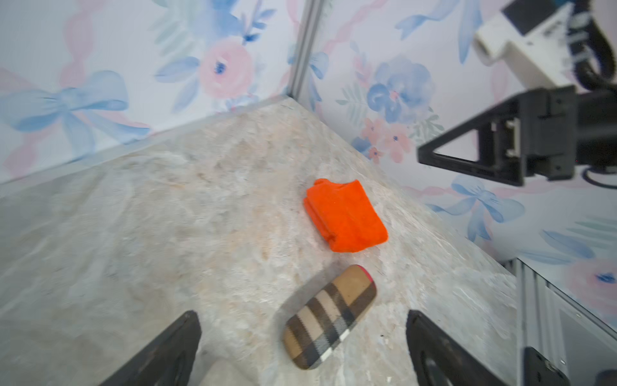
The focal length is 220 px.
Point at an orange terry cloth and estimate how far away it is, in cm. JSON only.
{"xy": [337, 204], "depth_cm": 38.8}
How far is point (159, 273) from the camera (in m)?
0.29
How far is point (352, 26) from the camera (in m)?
0.52
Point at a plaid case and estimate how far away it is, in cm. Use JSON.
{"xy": [320, 326], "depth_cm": 27.2}
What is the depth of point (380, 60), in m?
0.52
